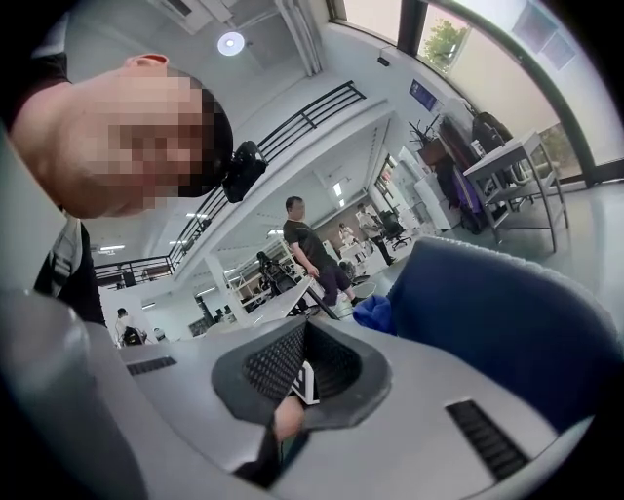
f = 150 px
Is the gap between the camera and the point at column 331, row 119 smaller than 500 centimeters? yes
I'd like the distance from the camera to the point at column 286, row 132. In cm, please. 266.9 centimeters
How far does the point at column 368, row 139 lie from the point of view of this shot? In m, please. 3.010 meters
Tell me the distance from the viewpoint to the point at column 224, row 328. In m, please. 1.147 meters
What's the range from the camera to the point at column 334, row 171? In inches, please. 150.5 inches
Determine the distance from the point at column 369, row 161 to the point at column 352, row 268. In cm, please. 357.0 centimeters
